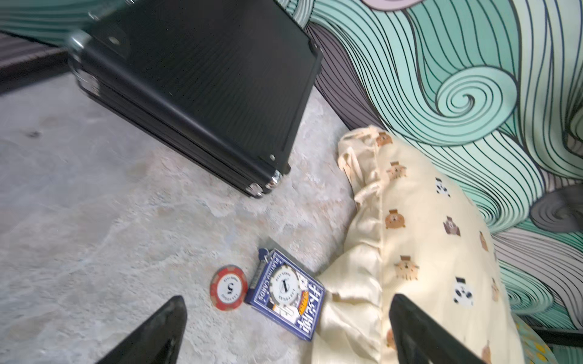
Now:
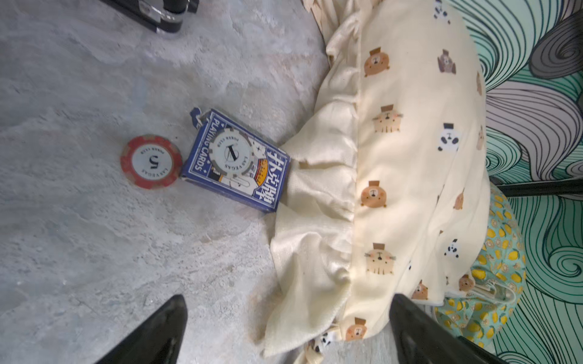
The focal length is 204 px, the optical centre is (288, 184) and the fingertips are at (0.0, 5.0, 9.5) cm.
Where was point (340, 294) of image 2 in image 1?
out of view
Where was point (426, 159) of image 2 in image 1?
[445, 309]
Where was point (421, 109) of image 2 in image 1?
[434, 263]
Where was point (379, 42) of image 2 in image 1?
[396, 206]
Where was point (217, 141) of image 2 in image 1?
[276, 276]
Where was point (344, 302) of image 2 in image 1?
out of view
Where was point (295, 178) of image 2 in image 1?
[328, 309]
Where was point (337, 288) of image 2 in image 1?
out of view
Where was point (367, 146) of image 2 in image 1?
[390, 288]
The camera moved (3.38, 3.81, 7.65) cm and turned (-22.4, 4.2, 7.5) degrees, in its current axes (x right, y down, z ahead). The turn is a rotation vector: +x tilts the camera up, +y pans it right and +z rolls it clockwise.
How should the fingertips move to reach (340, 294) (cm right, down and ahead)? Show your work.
In image 1: out of view, so can't triangulate
Depth ~ 21.3 cm
Right of the camera ~ 5.4 cm
Down from the camera ~ 10.8 cm
Offset = (right, down, depth) - fingertips = (5.4, 10.8, 21.3) - (0.0, 5.0, 9.5) = (5.4, 5.8, 11.8) cm
Between the fingers? no
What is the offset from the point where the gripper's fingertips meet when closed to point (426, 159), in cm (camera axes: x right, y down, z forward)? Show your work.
In image 1: (445, 309)
Lens distortion: small, but non-square pixels can throw off triangulation
Depth ~ 23.1 cm
Right of the camera ~ 15.7 cm
Down from the camera ~ -2.6 cm
Offset = (right, down, depth) - fingertips = (15.7, -2.6, 23.1) - (0.0, 5.0, 9.5) = (15.7, -7.6, 13.6) cm
Between the fingers? no
